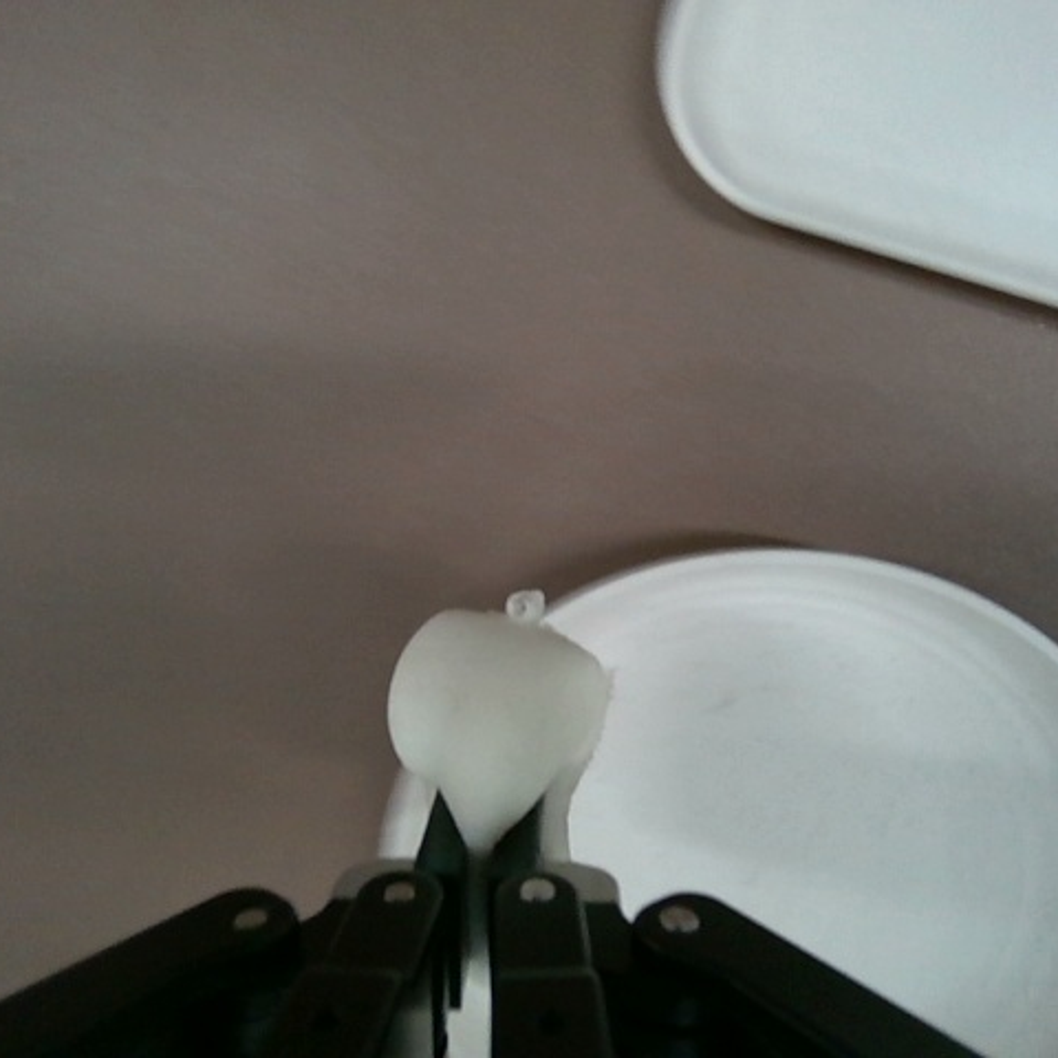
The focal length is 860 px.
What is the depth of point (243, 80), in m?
0.22
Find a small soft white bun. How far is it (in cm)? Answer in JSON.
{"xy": [499, 704], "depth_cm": 15.1}
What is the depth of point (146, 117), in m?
0.22
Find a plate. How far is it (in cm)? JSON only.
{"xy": [851, 750], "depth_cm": 22.8}
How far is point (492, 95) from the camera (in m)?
0.21
